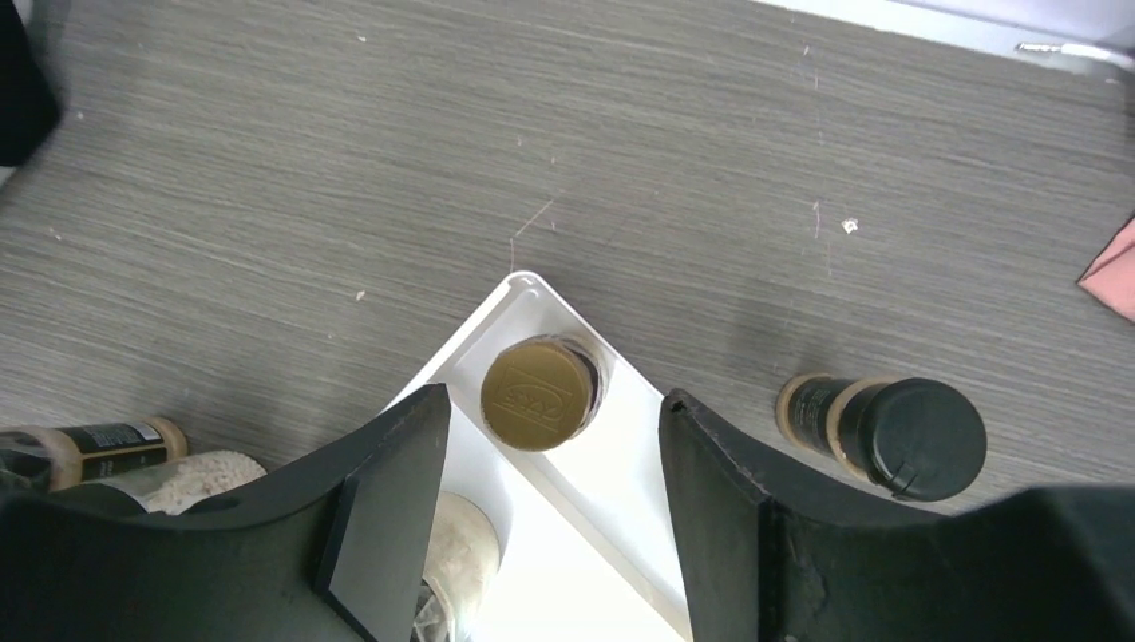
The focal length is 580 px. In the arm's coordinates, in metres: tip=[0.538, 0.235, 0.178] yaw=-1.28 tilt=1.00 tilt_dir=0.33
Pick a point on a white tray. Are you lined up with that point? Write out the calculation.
White tray: pixel (573, 498)
Spot straight below the gripper: (549, 398)
Error right in the image ≈ -0.001 m
Error up in the image ≈ -0.052 m
Image right, in the arm's axes = (cos(yaw), sin(yaw)) = (cos(-1.28), sin(-1.28)) = (0.287, -0.958)
Image up, in the arm's axes = (-sin(yaw), cos(yaw)) = (0.958, 0.287)
Move = error right × image right + error up × image up = -0.001 × (0.287, -0.958) + (-0.052) × (0.958, 0.287) = (-0.050, -0.014) m
New position = tip + move = (0.538, 0.235) + (-0.050, -0.014) = (0.488, 0.221) m
Length of the move = √((-0.050)² + (-0.014)²) = 0.052 m
Lined up (within 0.02 m)? 0.052 ≥ 0.02, so no
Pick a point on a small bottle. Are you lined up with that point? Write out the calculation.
Small bottle: pixel (900, 428)
Spot straight below the gripper: (549, 398)
Error right in the image ≈ 0.113 m
Error up in the image ≈ -0.011 m
Image right, in the arm's axes = (cos(yaw), sin(yaw)) = (cos(-1.28), sin(-1.28)) = (0.287, -0.958)
Image up, in the arm's axes = (-sin(yaw), cos(yaw)) = (0.958, 0.287)
Move = error right × image right + error up × image up = 0.113 × (0.287, -0.958) + (-0.011) × (0.958, 0.287) = (0.022, -0.111) m
New position = tip + move = (0.538, 0.235) + (0.022, -0.111) = (0.560, 0.124) m
Length of the move = √(0.022² + (-0.111)²) = 0.113 m
Lined up (within 0.02 m)? 0.113 ≥ 0.02, so no
